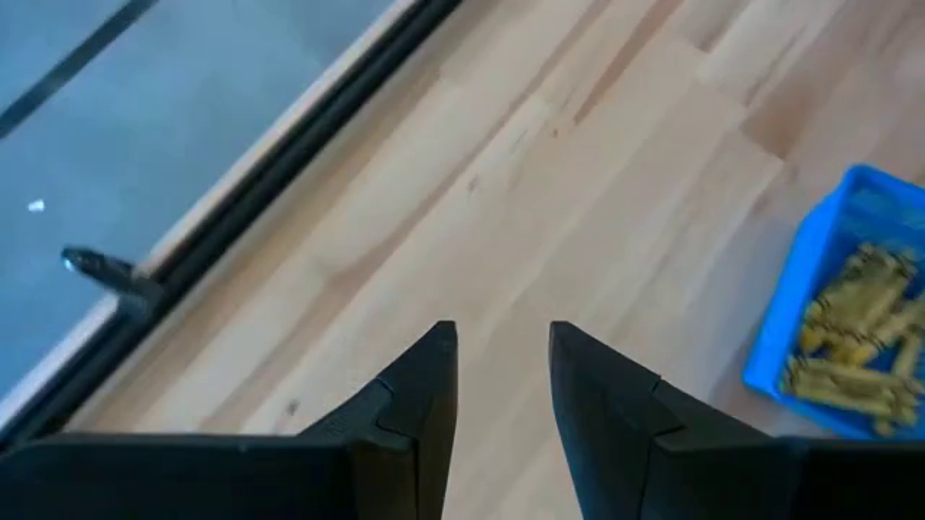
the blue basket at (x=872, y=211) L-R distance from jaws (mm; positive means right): 247
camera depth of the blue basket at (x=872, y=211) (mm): 294
